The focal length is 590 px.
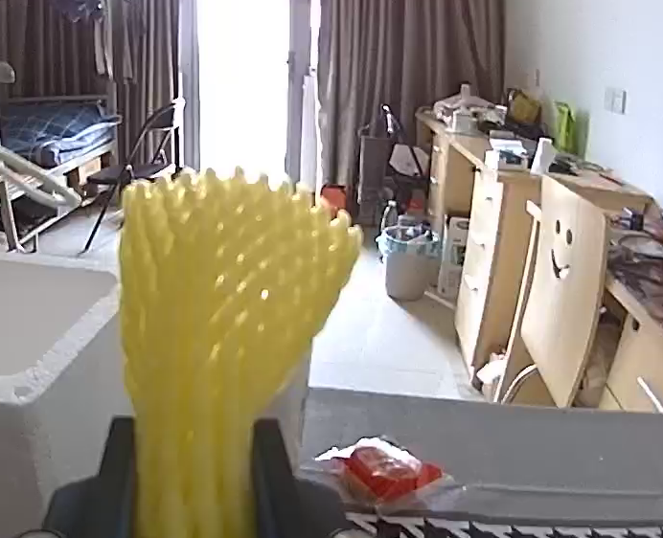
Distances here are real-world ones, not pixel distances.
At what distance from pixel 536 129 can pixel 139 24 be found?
241.5cm

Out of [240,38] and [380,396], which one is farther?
[240,38]

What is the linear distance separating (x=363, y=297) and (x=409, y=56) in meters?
1.707

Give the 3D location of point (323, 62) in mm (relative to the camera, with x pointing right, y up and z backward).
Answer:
(-11, 1269, -3492)

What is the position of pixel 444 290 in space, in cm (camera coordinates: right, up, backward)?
(50.4, -9.2, -258.7)

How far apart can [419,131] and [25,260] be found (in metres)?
3.188

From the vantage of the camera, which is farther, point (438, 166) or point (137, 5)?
point (137, 5)

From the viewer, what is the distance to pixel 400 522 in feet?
1.297

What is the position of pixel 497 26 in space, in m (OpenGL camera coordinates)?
(1.103, 1.486, -3.365)

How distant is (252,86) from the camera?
3689mm

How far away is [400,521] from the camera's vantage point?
39.6 cm

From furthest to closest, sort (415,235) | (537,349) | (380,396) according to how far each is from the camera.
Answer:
1. (415,235)
2. (537,349)
3. (380,396)

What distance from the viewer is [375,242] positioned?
3.224 meters

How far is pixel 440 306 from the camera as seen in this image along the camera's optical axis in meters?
2.555

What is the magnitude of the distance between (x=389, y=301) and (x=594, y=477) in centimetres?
214.3

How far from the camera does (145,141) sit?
9.938 feet

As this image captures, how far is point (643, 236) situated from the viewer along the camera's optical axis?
1.172m

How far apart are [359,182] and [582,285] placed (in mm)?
2345

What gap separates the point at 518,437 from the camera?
0.505 meters

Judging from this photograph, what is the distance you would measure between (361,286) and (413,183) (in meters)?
0.696

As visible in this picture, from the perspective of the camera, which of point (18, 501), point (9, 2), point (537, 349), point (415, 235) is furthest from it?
point (9, 2)

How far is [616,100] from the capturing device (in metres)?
1.976
